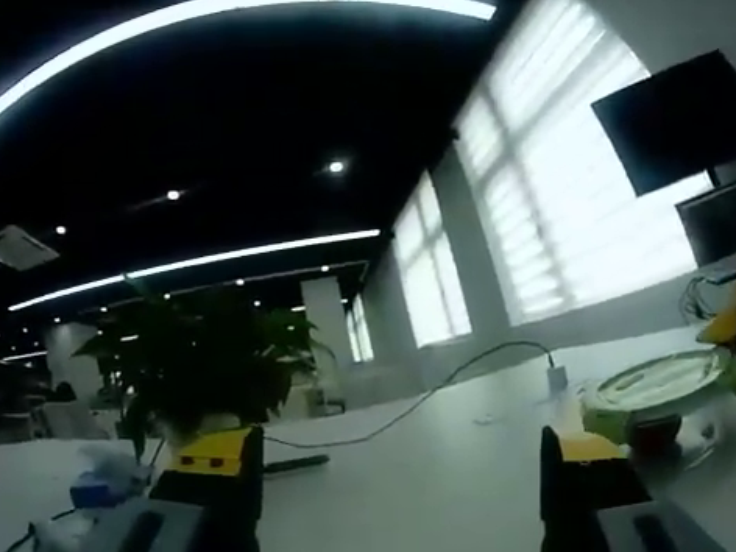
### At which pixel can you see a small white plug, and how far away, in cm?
(557,379), 58.5 centimetres

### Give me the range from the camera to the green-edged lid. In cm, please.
The green-edged lid sits about 19.9 centimetres away.

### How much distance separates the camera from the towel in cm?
This photo doesn't show any towel.

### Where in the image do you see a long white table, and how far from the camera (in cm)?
(426,530), 21.8 centimetres

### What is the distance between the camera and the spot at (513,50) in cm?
I'd estimate 172.6 centimetres.

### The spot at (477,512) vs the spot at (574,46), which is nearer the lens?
Closer: the spot at (477,512)

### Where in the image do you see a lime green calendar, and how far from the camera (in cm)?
I can't find the lime green calendar in this picture.

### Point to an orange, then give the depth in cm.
I can't see the orange here.

